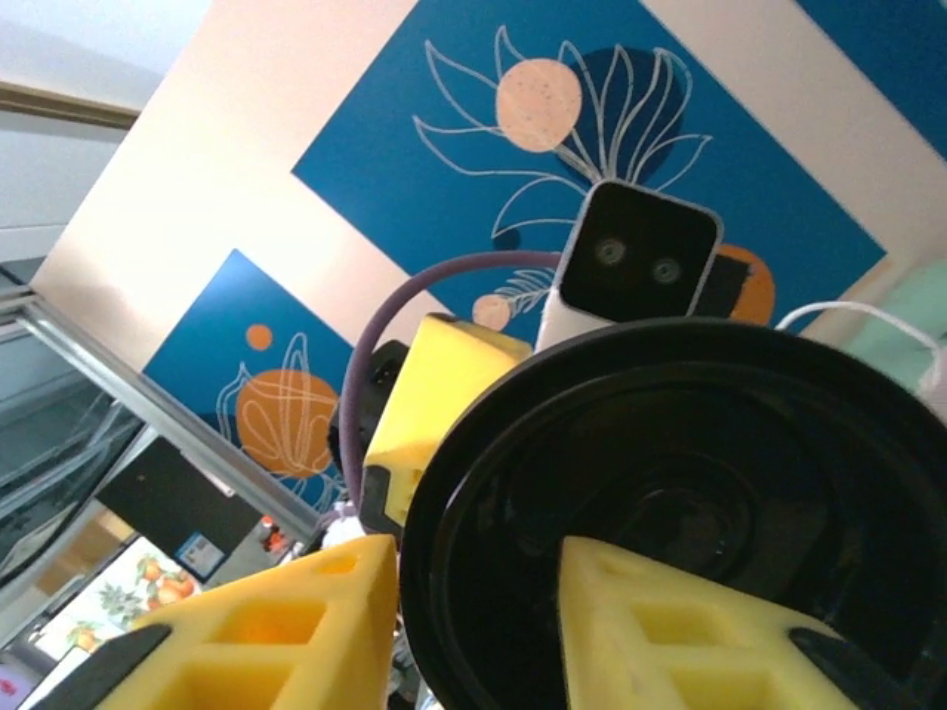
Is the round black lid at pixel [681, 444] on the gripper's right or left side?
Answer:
right
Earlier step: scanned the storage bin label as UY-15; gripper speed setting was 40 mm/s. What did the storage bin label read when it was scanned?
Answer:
It read UY-15.
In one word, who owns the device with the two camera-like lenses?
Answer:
Unknown
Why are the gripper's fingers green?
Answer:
They're yellow, not green.
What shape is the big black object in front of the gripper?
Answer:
It is round, with a raised rim.
